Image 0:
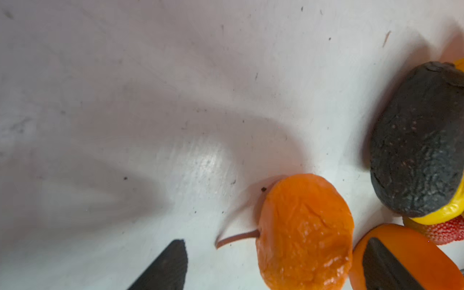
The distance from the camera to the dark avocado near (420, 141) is twelve centimetres.
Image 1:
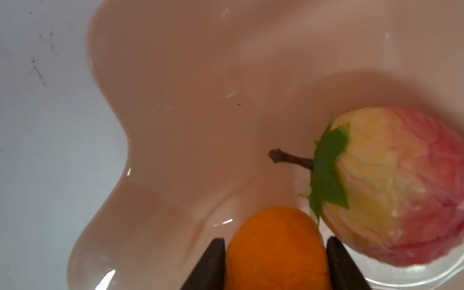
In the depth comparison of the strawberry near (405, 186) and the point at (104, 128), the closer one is the strawberry near (405, 186).
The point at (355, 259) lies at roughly thirteen centimetres from the camera.
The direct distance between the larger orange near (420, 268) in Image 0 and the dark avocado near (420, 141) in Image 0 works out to ten centimetres.
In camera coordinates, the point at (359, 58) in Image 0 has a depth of twelve centimetres.
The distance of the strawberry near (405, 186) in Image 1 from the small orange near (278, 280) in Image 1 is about five centimetres.
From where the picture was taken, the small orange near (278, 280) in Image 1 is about eight centimetres away.
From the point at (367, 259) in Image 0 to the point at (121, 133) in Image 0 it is ten centimetres.
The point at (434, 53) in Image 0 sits fourteen centimetres from the camera.
